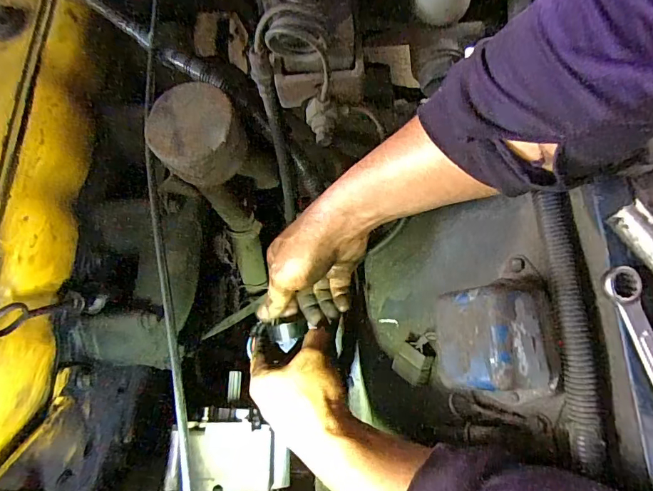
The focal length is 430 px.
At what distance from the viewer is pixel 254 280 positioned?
25.65 inches

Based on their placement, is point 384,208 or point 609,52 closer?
point 609,52

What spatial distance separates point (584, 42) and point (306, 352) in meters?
0.287

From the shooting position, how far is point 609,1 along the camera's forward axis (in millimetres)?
217

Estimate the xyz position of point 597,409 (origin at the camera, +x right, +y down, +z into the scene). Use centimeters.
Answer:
(16.5, 10.0, 26.0)

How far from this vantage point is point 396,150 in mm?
316

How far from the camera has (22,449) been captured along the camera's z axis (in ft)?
1.071

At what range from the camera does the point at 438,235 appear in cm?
39.5

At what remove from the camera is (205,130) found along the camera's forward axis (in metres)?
0.366

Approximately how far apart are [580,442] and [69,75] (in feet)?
1.718

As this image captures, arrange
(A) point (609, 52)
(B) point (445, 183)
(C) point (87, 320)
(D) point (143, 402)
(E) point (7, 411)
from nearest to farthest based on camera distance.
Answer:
1. (A) point (609, 52)
2. (B) point (445, 183)
3. (E) point (7, 411)
4. (C) point (87, 320)
5. (D) point (143, 402)

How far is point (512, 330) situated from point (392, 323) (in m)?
0.173

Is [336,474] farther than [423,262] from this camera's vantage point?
No

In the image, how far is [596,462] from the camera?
0.810 ft

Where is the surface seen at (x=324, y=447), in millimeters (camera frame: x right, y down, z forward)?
(-2, 149, 314)

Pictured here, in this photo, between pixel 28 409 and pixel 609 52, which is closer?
pixel 609 52

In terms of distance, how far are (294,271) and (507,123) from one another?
7.70 inches

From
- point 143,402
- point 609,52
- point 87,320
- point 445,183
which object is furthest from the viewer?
point 143,402

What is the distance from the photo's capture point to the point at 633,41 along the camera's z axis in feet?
0.706

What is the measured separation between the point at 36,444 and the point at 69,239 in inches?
7.01

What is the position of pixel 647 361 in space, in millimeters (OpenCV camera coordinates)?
(186, 67, 246)

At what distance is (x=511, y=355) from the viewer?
0.819ft

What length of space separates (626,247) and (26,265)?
1.477 ft
